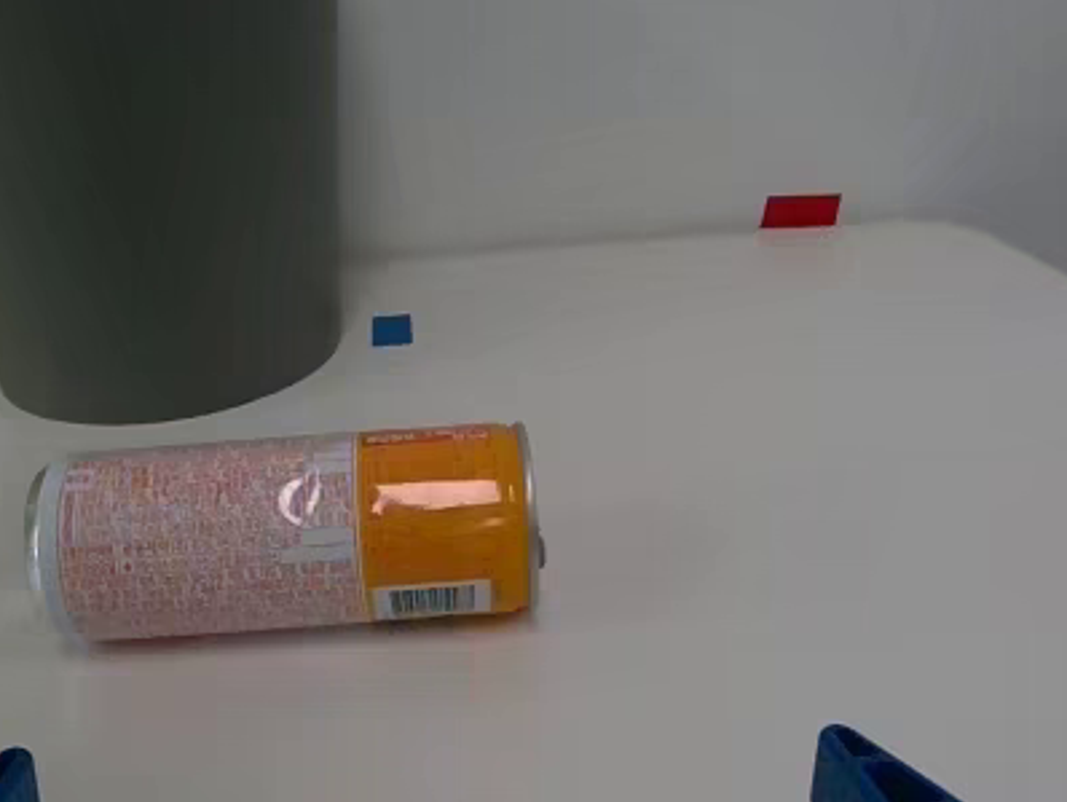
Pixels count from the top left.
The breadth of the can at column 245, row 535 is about 5.0 cm.
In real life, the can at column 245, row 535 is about 13.1 cm long.
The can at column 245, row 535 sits 27.0 cm from the camera.
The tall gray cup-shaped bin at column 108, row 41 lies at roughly 34.4 cm from the camera.
